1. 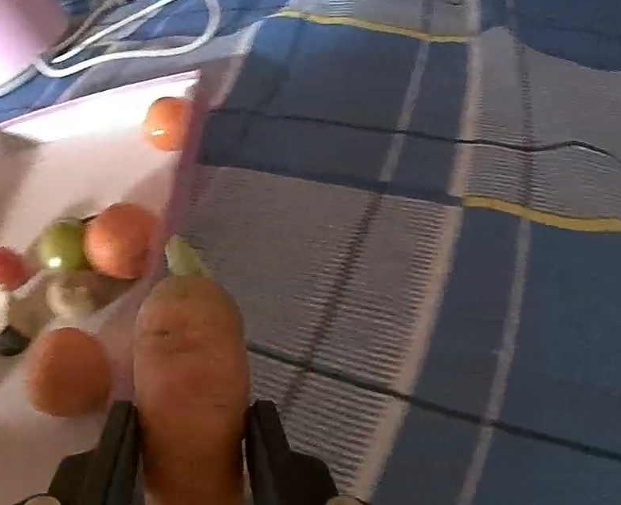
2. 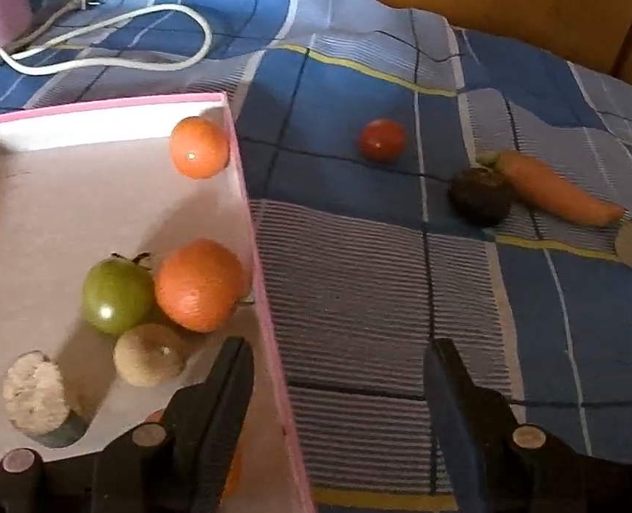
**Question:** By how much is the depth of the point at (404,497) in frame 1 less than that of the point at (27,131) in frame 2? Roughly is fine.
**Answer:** 0.08 m

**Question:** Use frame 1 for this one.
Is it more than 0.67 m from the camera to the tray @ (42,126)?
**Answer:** no

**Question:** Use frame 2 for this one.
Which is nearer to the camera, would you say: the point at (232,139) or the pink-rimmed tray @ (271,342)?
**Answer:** the pink-rimmed tray @ (271,342)

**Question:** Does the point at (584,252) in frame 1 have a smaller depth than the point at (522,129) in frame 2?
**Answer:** yes

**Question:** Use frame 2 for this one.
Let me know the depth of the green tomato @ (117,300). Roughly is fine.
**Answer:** 0.17 m

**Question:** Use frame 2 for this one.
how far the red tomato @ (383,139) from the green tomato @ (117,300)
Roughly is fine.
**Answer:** 0.19 m

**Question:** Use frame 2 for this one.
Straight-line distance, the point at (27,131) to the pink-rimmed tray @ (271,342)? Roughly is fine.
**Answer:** 0.22 m

